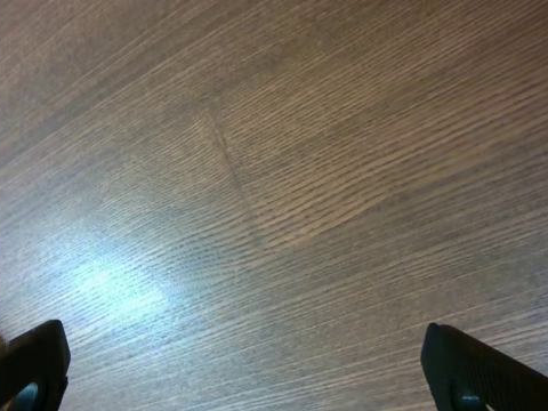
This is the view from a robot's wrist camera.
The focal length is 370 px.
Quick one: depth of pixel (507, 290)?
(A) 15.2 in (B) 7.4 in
(B)
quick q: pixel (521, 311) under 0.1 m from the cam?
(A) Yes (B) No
(B)
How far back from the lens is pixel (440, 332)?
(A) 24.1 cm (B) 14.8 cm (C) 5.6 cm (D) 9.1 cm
(D)
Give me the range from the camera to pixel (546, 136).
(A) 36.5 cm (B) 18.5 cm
(B)
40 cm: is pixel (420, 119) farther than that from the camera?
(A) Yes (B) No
(B)
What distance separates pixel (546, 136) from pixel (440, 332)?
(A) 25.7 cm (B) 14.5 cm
(B)
